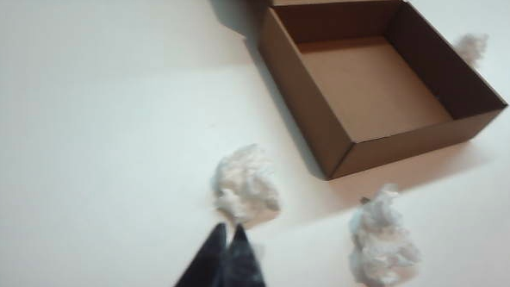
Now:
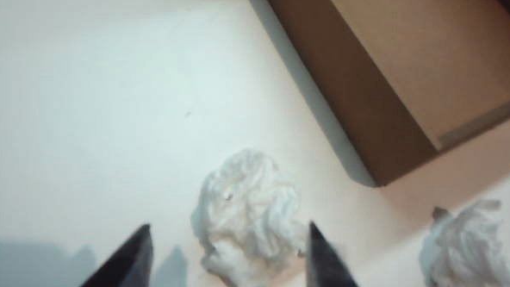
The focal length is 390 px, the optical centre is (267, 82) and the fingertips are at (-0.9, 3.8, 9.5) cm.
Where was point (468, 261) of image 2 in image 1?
[373, 215]
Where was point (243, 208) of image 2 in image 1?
[241, 171]
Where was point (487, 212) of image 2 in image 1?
[389, 191]
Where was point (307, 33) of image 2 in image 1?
[289, 86]
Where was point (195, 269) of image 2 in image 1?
[209, 207]
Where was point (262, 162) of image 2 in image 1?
[254, 149]
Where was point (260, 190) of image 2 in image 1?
[253, 162]
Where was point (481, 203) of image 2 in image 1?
[386, 187]
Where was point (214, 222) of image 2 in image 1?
[223, 175]
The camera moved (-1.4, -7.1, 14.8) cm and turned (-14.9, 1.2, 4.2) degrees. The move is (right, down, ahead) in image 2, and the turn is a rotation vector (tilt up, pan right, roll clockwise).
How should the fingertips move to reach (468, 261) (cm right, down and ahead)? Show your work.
Same point in image 1: (373, 215)
Lens distortion: small
Corrected for the turn = (373, 215) rotated by (14.9, -1.2, -4.2) degrees = (365, 101)
Parallax in y = 101 − 261 = -160 px
Pixels from centre = 101 − 82 = 19 px
Depth = (focal length × move down − pixels from centre × move ahead) / parallax = (390 × (-7.1) − 19 × 14.8) / (-160) = (-2769 − 281.2) / (-160) = -3050.2 / (-160) = 19.1 cm
Right of the camera = (x − centre x) × depth / focal length = (468 − 267) × 19.1 / 390 = 9.8 cm
Down from the camera = (y − centre y) × depth / focal length = (261 − 82) × 19.1 / 390 = 8.8 cm
Offset = (right, down, depth) − fingertips = (9.8, 8.8, 19.1) − (-0.9, 3.8, 9.5) = (10.7, 5.0, 9.6) cm
Between the fingers? no
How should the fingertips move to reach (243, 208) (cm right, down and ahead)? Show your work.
Same point in image 1: (241, 171)
Lens distortion: small
Corrected for the turn = (241, 171) rotated by (14.9, -1.2, -4.2) degrees = (236, 70)
Parallax in y = 70 − 208 = -138 px
Pixels from centre = 70 − 82 = -12 px
Depth = (focal length × move down − pixels from centre × move ahead) / parallax = (390 × (-7.1) − (-12) × 14.8) / (-138) = (-2769 − (-177.6)) / (-138) = -2591.4 / (-138) = 18.8 cm
Right of the camera = (x − centre x) × depth / focal length = (243 − 267) × 18.8 / 390 = -1.2 cm
Down from the camera = (y − centre y) × depth / focal length = (208 − 82) × 18.8 / 390 = 6.1 cm
Offset = (right, down, depth) − fingertips = (-1.2, 6.1, 18.8) − (-0.9, 3.8, 9.5) = (-0.3, 2.3, 9.3) cm
Between the fingers? no
